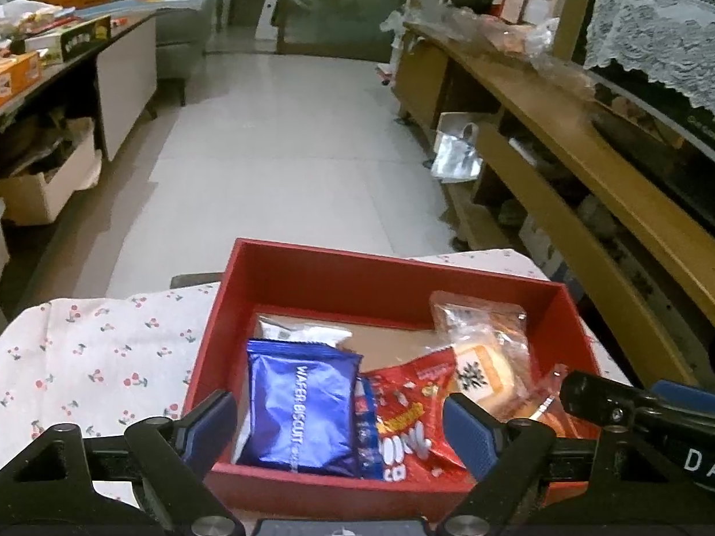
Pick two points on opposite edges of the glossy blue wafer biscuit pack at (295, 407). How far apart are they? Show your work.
True size ≈ 6.5 cm
Edges: (250, 404), (354, 411)
Size in the image = sqrt((354 - 250)^2 + (411 - 404)^2) = 104 px
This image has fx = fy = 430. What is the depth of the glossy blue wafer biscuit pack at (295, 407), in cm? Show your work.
Depth = focal length * true size / size in the image = 430 * 6.5 / 104 = 26.9 cm
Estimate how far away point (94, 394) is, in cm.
28.0
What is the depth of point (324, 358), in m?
0.28
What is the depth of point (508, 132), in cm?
73.1
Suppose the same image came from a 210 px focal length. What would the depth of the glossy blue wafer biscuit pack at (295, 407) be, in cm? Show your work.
Depth = focal length * true size / size in the image = 210 * 6.5 / 104 = 13.1 cm
